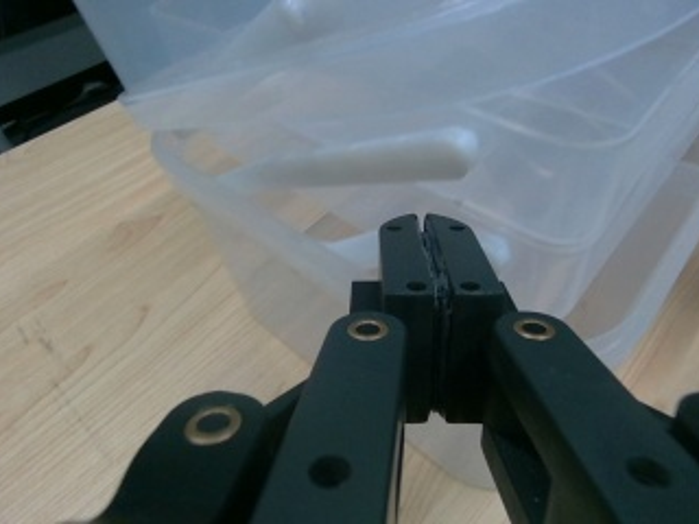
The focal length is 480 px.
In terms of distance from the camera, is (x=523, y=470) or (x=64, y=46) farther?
(x=64, y=46)

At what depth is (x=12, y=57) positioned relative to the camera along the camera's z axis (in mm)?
1389

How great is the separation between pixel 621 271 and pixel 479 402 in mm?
193

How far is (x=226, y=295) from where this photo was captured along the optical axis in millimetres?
264

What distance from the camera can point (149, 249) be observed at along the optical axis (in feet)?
0.977

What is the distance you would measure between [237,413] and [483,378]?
4.5cm

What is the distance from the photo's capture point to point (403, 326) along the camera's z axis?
0.077 metres

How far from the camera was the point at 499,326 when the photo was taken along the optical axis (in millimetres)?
75

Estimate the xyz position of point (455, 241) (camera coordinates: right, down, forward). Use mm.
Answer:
(23, -5, 102)

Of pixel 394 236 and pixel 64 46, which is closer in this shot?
pixel 394 236

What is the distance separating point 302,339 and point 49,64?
5.350 feet

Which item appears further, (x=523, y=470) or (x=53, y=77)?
(x=53, y=77)

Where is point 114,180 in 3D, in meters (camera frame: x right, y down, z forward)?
(-0.169, -0.059, 0.355)

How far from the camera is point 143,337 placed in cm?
25.2

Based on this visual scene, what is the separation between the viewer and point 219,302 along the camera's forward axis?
262 mm

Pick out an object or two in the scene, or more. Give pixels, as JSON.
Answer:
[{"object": "box wall", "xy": [579, 132]}]

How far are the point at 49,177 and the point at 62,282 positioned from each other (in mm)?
122

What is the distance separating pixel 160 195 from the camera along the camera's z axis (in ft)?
1.096
